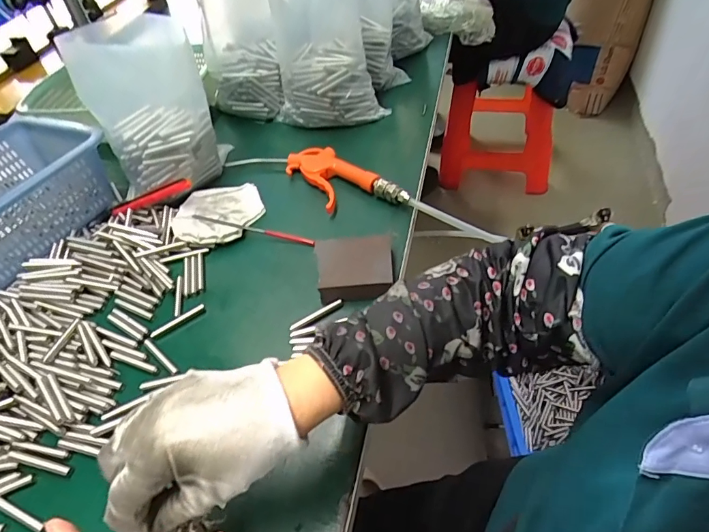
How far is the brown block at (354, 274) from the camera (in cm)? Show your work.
Edge pixels: (317, 272), (393, 264)
Physical size ≈ 7.8 cm
Size in pixels = √((393 - 317)² + (272 - 264)²) = 76 px
Focal length ≈ 450 px
Depth = focal length · physical size / size in pixels = 450 · 7.8 / 76 = 46.2 cm
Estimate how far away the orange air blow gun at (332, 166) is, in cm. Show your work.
Edge pixels: (309, 148), (408, 204)
Physical size ≈ 14.4 cm
Size in pixels = √((408 - 309)² + (204 - 148)²) = 114 px
Depth = focal length · physical size / size in pixels = 450 · 14.4 / 114 = 56.8 cm
